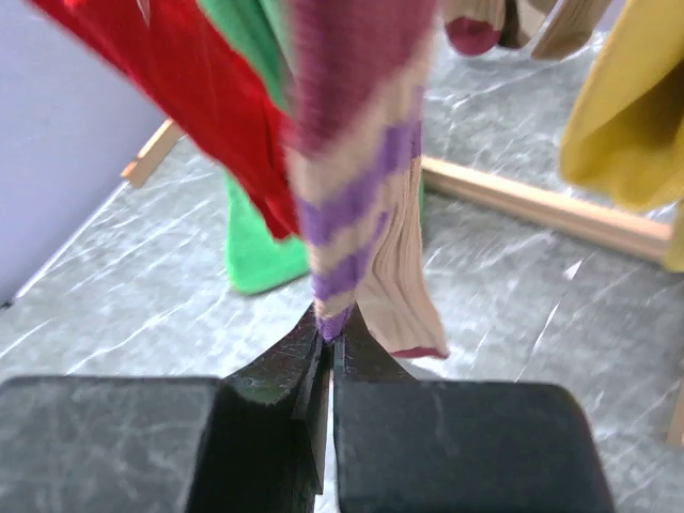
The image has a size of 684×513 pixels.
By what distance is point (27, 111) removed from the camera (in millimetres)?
466

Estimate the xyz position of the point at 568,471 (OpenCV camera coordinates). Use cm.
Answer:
(1.5, 1.5, 2.9)

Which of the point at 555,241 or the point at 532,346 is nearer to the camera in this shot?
the point at 532,346

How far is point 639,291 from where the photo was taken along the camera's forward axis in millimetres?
328

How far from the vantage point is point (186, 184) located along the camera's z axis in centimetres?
51.2

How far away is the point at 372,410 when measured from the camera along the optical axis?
0.03m

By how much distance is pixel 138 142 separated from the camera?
57.3 cm

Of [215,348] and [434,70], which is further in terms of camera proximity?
[434,70]

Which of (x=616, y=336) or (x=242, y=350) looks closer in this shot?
(x=616, y=336)

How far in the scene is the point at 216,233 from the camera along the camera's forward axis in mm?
464

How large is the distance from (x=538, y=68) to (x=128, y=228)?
1.658 feet

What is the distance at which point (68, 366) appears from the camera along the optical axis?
1.413 feet

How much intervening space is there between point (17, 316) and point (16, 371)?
7.0 centimetres

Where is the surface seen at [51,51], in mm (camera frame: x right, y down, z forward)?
(-330, -224, 460)

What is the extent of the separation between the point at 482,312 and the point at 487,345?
0.03m

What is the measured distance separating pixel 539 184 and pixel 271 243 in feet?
0.87

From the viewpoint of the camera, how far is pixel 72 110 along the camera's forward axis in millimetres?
498
